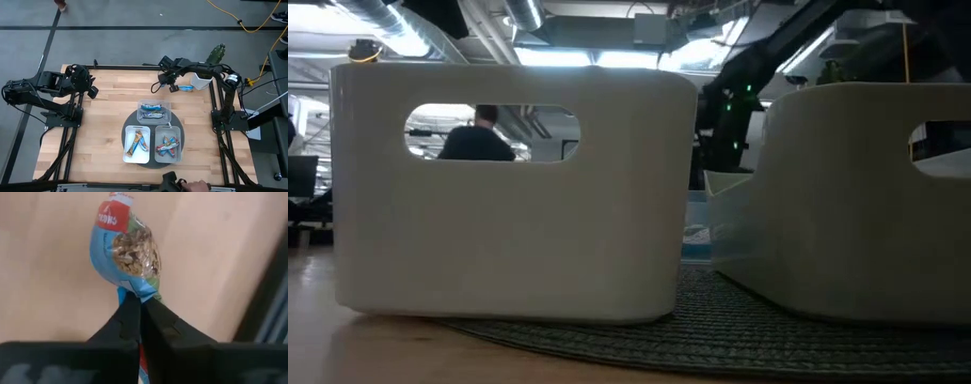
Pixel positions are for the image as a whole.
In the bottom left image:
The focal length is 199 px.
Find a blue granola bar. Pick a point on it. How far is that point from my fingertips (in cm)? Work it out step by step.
Where the fingertips would meet: pixel (137, 305), depth ≈ 10.9 cm
Blue granola bar: pixel (128, 254), depth ≈ 9.1 cm
Ahead = object depth − fingertip depth = 9.1 − 10.9 = -1.8 cm
Right of the fingertips ≈ -0.6 cm
Down from the fingertips ≈ -2.6 cm
Straight-line distance = √(ahead² + right² + down²) = √((-1.8)² + (-0.6)² + (-2.6)²) = 3.2 cm
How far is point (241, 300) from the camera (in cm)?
17.3
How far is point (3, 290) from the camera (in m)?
0.137
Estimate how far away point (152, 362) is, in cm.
7.4
